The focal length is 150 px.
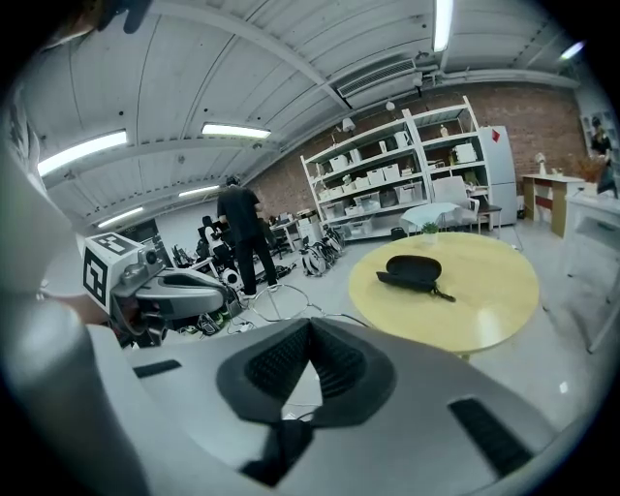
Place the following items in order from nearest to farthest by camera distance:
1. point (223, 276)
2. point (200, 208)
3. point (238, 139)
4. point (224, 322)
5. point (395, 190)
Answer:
point (224, 322) → point (395, 190) → point (223, 276) → point (238, 139) → point (200, 208)

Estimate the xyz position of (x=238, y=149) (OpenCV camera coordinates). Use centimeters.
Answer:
(-172.7, -231.1, 296.3)

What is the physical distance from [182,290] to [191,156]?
3.737m

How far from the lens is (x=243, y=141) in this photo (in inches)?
106.45

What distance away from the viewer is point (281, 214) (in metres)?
4.051

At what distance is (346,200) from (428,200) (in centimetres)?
143.3

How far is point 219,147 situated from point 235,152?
77.8cm

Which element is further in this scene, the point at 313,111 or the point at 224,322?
the point at 313,111

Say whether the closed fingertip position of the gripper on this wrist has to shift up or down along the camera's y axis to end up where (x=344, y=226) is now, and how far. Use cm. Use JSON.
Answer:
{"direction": "up", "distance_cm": 40.8}

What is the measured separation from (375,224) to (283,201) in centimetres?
266.4

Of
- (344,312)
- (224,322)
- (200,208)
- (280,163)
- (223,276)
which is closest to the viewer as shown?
(344,312)

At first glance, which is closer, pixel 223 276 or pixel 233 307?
pixel 233 307

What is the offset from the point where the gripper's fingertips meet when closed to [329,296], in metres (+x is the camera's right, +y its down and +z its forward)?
(0.231, 0.538, 1.490)

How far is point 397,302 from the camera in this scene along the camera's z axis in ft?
1.031

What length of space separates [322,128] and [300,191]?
161.6 centimetres

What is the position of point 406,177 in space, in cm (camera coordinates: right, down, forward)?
(144.9, -101.3, 185.2)

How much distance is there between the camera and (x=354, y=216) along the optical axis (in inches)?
99.13

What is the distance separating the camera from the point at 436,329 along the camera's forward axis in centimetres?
20.1

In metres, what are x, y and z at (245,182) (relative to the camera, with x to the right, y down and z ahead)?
(-2.272, -2.199, 4.672)

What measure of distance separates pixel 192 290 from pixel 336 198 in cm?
278.2

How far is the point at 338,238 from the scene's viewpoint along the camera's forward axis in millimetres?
2784

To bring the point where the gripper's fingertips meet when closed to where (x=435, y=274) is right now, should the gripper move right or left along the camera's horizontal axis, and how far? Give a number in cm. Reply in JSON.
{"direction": "right", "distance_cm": 33.5}

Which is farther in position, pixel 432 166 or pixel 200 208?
pixel 200 208

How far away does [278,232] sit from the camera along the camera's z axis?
461.9cm

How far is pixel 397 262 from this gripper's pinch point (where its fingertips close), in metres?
0.430

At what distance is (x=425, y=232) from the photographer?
48.4 cm

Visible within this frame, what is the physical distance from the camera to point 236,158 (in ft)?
10.964
